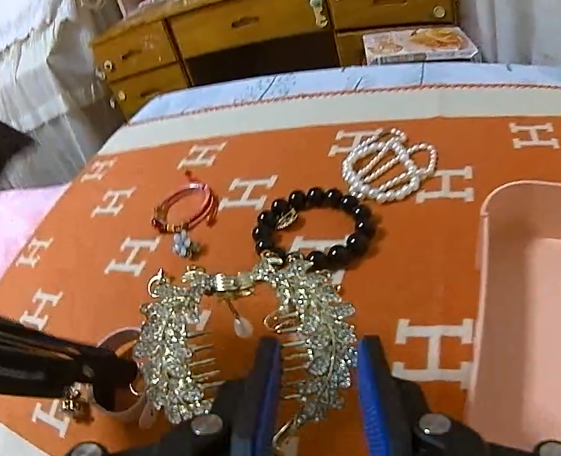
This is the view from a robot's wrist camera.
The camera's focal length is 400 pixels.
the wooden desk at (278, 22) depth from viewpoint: 103.7 cm
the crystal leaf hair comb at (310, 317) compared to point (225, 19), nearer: the crystal leaf hair comb at (310, 317)
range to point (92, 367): 17.7 cm
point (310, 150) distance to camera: 39.0 cm
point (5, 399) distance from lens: 26.8 cm
